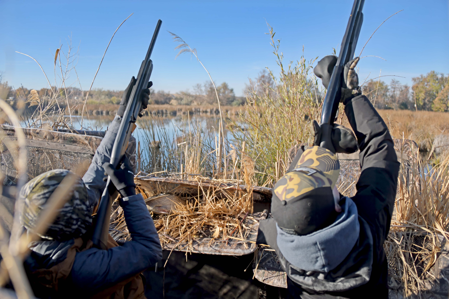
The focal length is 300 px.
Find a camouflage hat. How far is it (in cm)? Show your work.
Location: (307, 193)
Edge pixels: (288, 232), (326, 149)
Size in pixels = √((326 − 288)² + (232 − 149)²) = 91 px
Physical size ≈ 26.0 cm
Depth = focal length × physical size / size in pixels = 300 × 26.0 / 91 = 85.7 cm
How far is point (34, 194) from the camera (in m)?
0.952
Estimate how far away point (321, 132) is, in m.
1.030
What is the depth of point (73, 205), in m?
1.021
